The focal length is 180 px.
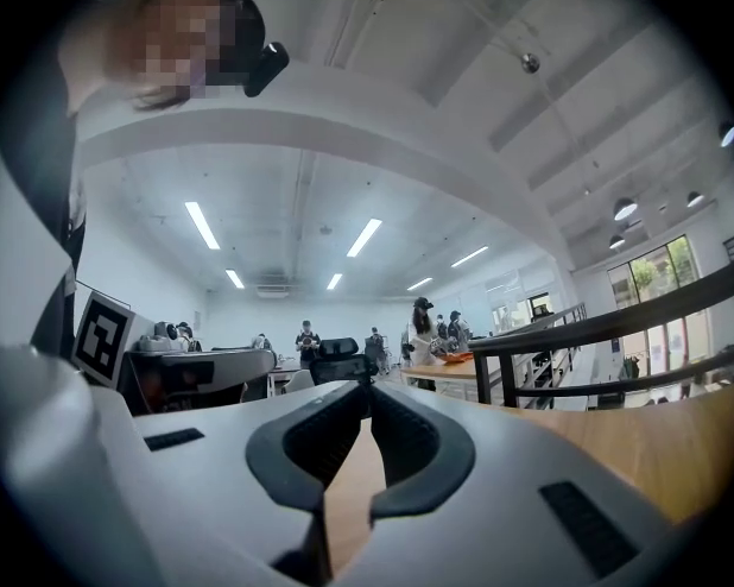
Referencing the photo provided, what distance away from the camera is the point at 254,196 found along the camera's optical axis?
2552 mm

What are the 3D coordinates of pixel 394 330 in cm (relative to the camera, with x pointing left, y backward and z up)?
(-110.3, -696.7, -148.3)

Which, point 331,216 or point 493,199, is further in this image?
point 331,216

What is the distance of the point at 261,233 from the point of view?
11.373 feet

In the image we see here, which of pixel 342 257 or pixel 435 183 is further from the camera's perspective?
pixel 342 257

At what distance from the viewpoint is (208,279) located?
4.535 m

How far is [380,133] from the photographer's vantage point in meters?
0.918

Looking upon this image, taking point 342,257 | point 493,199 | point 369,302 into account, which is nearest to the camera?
point 493,199

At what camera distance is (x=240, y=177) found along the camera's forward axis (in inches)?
83.77

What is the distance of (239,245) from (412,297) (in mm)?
6277

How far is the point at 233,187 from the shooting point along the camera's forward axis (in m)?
2.243

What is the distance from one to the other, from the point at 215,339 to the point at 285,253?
366.6 cm

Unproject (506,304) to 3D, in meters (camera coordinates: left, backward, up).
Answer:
(-4.169, -4.584, -0.337)

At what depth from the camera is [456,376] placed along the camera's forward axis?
1238 mm

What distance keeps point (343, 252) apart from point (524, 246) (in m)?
5.293

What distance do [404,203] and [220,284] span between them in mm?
6021

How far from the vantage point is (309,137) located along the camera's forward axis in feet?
2.649

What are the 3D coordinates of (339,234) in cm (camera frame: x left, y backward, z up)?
(67.8, -421.7, 143.2)

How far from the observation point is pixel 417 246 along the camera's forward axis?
5.309 metres

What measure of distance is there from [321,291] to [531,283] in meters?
6.765

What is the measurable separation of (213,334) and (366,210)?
5.847 meters

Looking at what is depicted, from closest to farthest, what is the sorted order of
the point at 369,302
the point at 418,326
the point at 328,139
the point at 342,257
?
the point at 328,139
the point at 418,326
the point at 342,257
the point at 369,302

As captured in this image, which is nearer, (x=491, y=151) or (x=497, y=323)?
(x=491, y=151)
